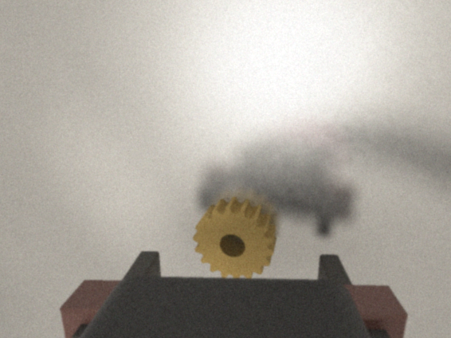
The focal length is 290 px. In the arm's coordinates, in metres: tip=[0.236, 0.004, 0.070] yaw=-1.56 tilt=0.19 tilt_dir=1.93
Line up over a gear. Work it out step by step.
Gear: pixel (231, 250)
Where the gripper would land: (245, 250)
Offset right in the image ~ -0.008 m
Offset up in the image ~ -0.004 m
Image right, in the arm's axes = (cos(yaw), sin(yaw)) = (cos(-1.56), sin(-1.56)) = (0.011, -1.000)
Image up, in the arm's axes = (-sin(yaw), cos(yaw)) = (1.000, 0.011)
Move = offset right * image right + offset up * image up = -0.008 * (0.011, -1.000) + (-0.004) * (1.000, 0.011) = (-0.004, 0.008) m
New position = tip + move = (0.236, 0.004) + (-0.004, 0.008) = (0.232, 0.012) m
Distance to move = sqrt((-0.004)**2 + 0.008**2) = 0.009 m
Lined up to begin with (within 0.02 m)? 0.009 < 0.02, so yes
